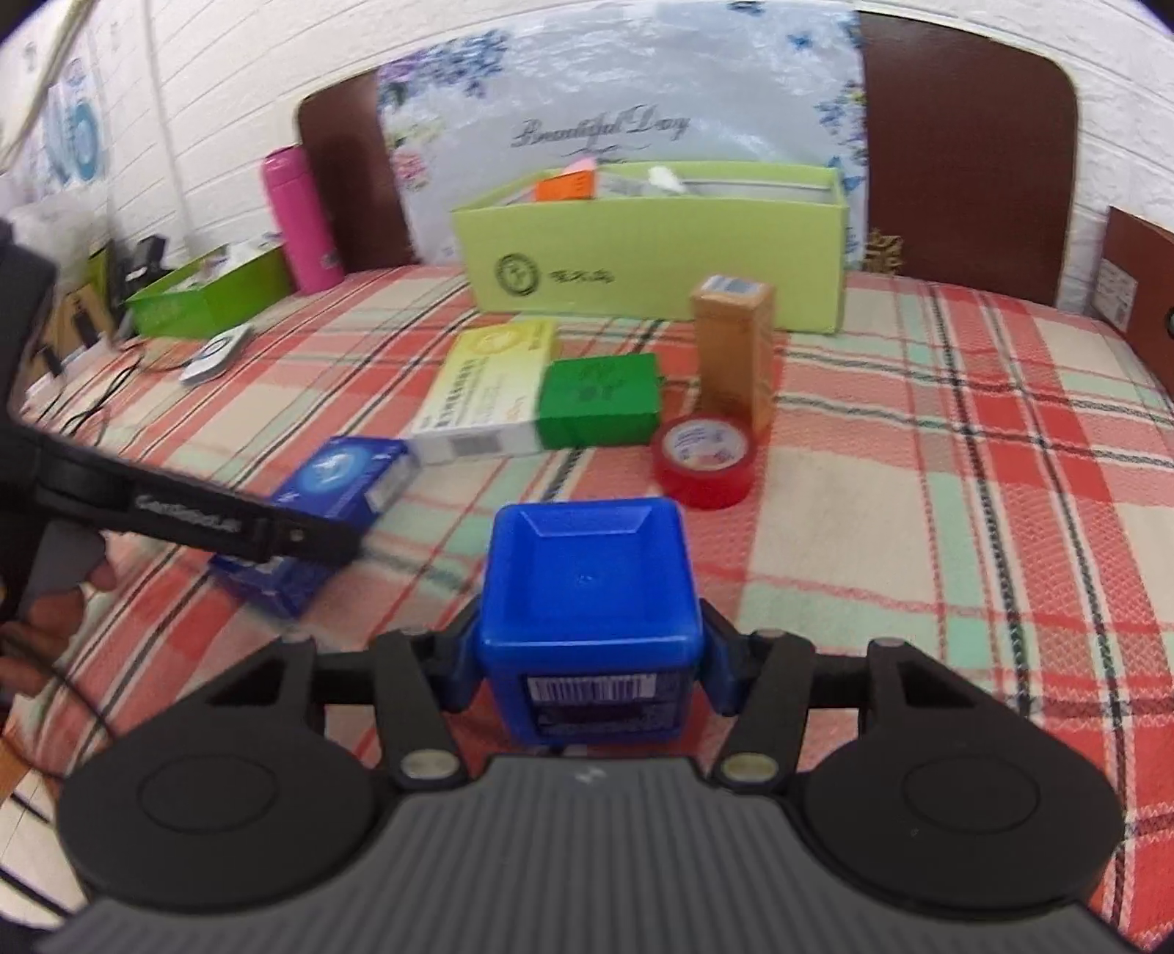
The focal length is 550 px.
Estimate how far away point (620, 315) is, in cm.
37.3
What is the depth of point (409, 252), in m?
0.585
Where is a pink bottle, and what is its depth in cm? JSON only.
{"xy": [312, 253], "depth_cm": 56.5}
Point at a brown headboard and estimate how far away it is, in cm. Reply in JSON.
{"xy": [972, 120], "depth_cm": 29.2}
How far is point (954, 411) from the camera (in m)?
0.256
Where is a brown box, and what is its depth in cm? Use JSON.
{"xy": [731, 310], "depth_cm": 20.8}
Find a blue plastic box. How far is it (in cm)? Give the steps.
Pixel: (588, 637)
Edges: (479, 625), (699, 618)
Size in pixels = √((699 - 479)² + (625 - 618)²) = 220 px
Actual size ≈ 4.4 cm
Distance = focal length × actual size / size in pixels = 550 × 4.4 / 220 = 11.0 cm
